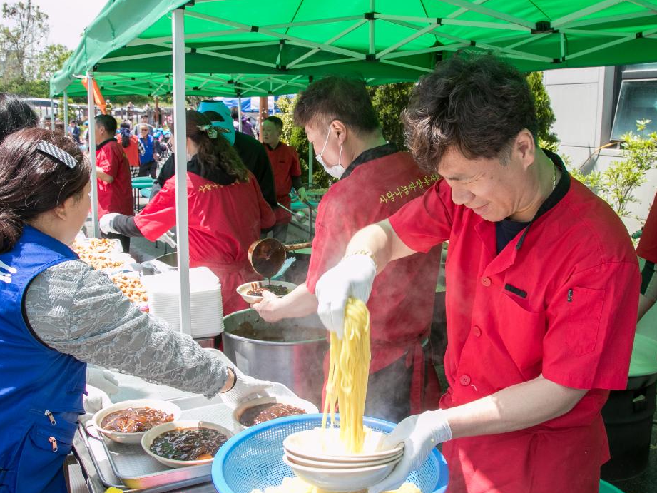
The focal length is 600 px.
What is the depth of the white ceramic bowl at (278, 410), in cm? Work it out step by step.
Opposite edges: (233, 421), (313, 404)
Physical size ≈ 32.6 cm
Size in pixels = sqrt((313 - 233)^2 + (421 - 404)^2) = 82 px
Depth = focal length * physical size / size in pixels = 600 * 32.6 / 82 = 238.5 cm
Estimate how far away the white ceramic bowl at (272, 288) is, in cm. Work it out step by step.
Opposite edges: (241, 297), (294, 283)
Physical size ≈ 30.6 cm
Size in pixels = sqrt((294 - 241)^2 + (297 - 283)^2) = 55 px
Depth = focal length * physical size / size in pixels = 600 * 30.6 / 55 = 333.8 cm
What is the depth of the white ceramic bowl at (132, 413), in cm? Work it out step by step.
Opposite edges: (91, 421), (180, 415)
Physical size ≈ 35.0 cm
Size in pixels = sqrt((180 - 91)^2 + (421 - 415)^2) = 89 px
Depth = focal length * physical size / size in pixels = 600 * 35.0 / 89 = 236.0 cm
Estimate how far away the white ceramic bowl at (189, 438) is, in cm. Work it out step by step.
Opposite edges: (142, 436), (232, 435)
Physical size ≈ 32.3 cm
Size in pixels = sqrt((232 - 142)^2 + (436 - 435)^2) = 90 px
Depth = focal length * physical size / size in pixels = 600 * 32.3 / 90 = 215.3 cm
